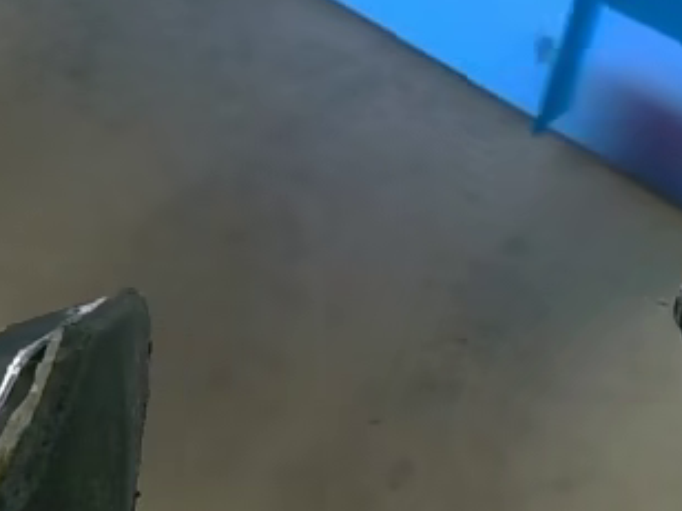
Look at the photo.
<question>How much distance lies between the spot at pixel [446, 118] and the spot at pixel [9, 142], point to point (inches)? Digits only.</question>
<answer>3.9</answer>
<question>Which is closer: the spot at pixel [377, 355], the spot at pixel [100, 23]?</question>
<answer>spot at pixel [377, 355]</answer>
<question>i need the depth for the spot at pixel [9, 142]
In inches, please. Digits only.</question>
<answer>7.5</answer>
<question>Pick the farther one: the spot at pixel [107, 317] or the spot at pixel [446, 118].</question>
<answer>spot at pixel [446, 118]</answer>
